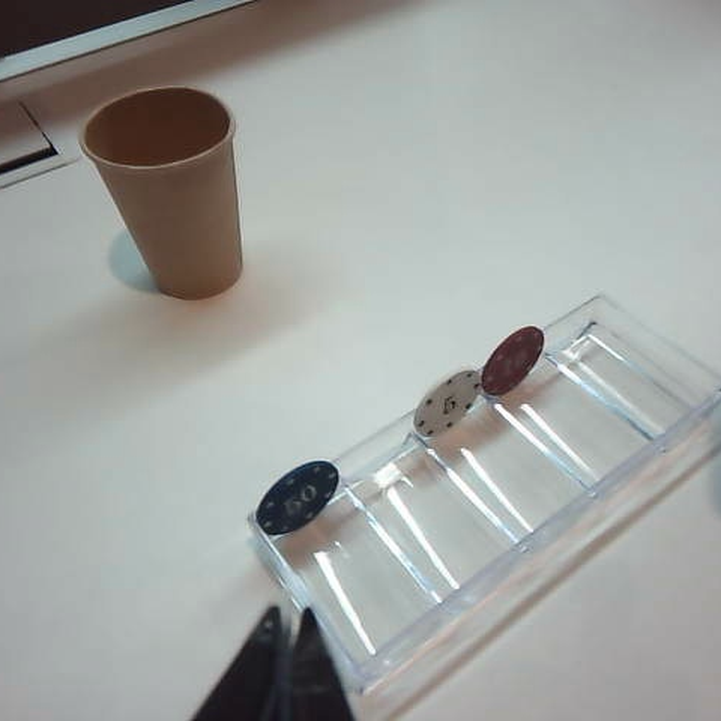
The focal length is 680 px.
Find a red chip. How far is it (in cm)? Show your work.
Position in the image: (512, 359)
Opposite edges: (486, 392), (537, 329)
Apparent size = √((537 - 486)² + (392 - 329)²) = 81 px
Actual size ≈ 3.7 cm
Depth = focal length · actual size / apparent size = 680 · 3.7 / 81 = 31.1 cm
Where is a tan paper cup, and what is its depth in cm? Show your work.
Position in the image: (158, 143)
Opposite edges: (124, 219), (234, 159)
Apparent size = √((234 - 124)² + (219 - 159)²) = 125 px
Actual size ≈ 6.3 cm
Depth = focal length · actual size / apparent size = 680 · 6.3 / 125 = 34.3 cm
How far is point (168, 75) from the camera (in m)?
0.559
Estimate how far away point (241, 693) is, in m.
0.078
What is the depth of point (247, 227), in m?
0.428
